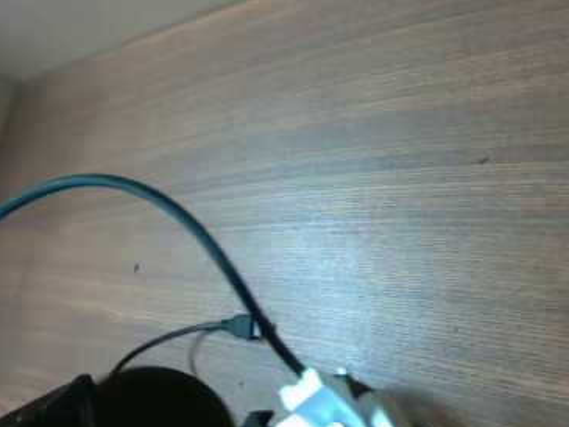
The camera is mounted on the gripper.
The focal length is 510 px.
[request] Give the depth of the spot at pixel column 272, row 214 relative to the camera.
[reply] Approx. 468 mm
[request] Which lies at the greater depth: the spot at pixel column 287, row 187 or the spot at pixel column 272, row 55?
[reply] The spot at pixel column 272, row 55
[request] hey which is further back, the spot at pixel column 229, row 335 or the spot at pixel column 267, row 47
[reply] The spot at pixel column 267, row 47
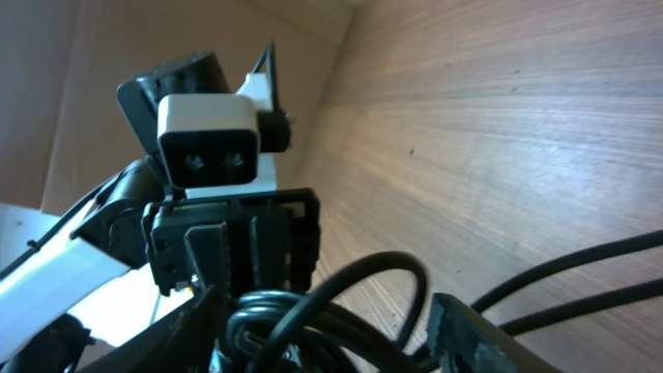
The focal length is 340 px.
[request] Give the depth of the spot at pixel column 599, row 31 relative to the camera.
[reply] Approx. 295 mm
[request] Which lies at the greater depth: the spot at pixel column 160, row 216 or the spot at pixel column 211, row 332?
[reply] The spot at pixel column 160, row 216
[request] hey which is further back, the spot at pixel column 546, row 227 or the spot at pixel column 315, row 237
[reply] The spot at pixel column 546, row 227
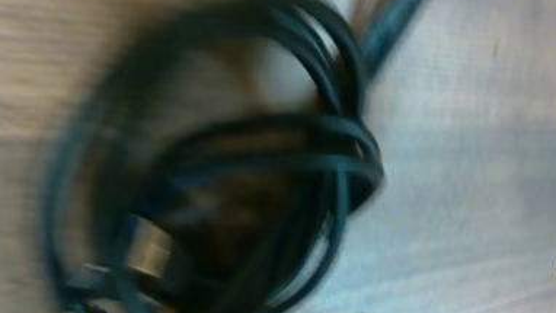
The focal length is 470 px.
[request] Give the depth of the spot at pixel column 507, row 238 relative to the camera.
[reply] Approx. 293 mm
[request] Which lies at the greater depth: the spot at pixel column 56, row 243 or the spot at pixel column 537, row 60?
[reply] The spot at pixel column 537, row 60
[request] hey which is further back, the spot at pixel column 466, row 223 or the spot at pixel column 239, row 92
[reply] The spot at pixel column 466, row 223
